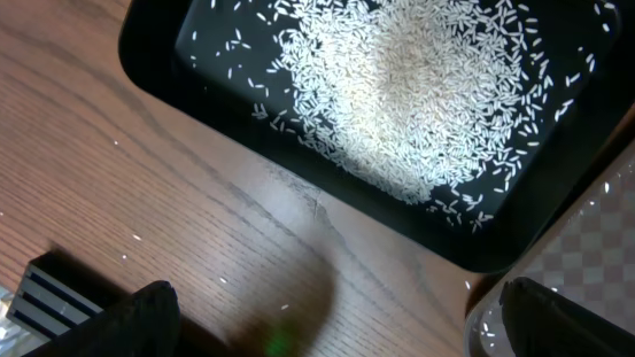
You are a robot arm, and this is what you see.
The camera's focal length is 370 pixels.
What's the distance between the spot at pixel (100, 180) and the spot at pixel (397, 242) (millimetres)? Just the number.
230
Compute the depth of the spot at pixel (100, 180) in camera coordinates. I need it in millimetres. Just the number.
293
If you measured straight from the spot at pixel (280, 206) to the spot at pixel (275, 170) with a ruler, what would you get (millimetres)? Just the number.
27
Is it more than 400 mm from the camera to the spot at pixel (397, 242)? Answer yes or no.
No.
